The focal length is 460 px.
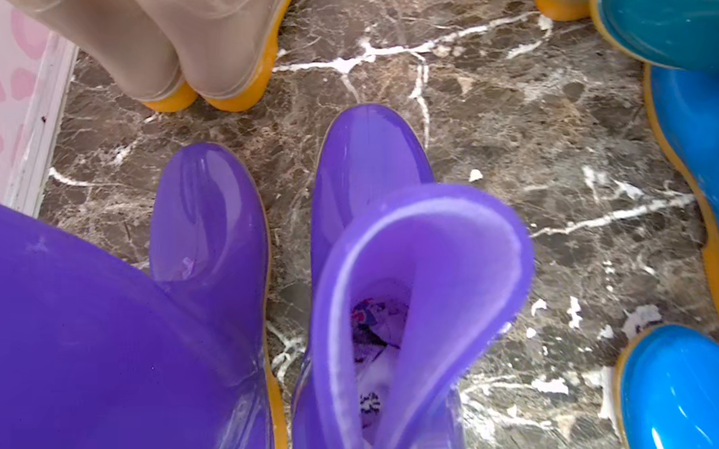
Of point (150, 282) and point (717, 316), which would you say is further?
point (717, 316)

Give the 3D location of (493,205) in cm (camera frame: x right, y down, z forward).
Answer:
(1.9, -0.3, 6.4)

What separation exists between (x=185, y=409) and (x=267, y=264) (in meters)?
0.151

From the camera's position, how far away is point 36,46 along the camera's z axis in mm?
476

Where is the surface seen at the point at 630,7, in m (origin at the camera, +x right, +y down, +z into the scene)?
(0.156, -0.117, 0.256)

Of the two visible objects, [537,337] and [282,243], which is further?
[282,243]

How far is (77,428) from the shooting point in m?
0.145

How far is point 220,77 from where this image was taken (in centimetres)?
34.3

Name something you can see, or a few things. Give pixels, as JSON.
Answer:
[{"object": "shiny purple rubber rain boot", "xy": [434, 250]}]

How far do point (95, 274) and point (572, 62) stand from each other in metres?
0.364

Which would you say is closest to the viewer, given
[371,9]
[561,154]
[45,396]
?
[45,396]

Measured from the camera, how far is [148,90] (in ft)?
1.176

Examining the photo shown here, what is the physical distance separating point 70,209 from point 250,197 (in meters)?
0.173

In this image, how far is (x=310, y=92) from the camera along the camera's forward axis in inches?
15.39

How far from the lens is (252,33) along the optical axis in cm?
34.8

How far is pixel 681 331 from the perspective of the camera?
0.283 metres

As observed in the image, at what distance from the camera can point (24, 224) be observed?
14.5 cm

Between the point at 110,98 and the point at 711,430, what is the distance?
1.644ft
